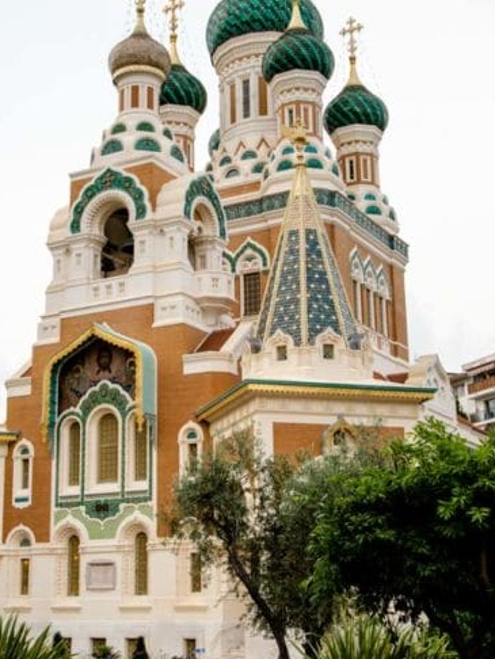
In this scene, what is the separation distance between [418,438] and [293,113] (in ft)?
78.1

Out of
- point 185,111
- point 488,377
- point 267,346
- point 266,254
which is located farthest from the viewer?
point 488,377

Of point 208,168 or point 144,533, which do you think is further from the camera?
point 208,168

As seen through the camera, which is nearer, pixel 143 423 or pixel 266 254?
pixel 143 423

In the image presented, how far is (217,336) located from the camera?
27.2 metres

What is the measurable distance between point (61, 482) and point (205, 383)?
468 cm

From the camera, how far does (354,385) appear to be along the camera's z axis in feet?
74.9

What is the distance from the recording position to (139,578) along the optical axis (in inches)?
1019

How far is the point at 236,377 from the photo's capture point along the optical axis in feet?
85.0

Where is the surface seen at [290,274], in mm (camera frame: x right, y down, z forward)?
(949, -1211, 24532)

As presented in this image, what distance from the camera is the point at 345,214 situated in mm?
32129

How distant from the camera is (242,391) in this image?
22.7 meters

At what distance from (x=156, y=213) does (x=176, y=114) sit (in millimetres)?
10822

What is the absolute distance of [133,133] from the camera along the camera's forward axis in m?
29.3

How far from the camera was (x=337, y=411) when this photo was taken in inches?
897

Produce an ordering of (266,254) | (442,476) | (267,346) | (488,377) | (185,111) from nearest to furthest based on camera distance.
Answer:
1. (442,476)
2. (267,346)
3. (266,254)
4. (185,111)
5. (488,377)

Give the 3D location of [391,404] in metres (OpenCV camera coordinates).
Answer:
(2.94, 1.54, 23.15)

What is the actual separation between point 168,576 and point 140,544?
1451 mm

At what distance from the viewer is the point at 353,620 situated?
45.8ft

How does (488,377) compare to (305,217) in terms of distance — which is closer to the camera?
(305,217)

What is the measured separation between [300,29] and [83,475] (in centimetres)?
1578

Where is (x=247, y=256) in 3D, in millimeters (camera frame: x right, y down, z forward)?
(-3, -2112, 32366)

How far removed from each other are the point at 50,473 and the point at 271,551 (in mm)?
12325
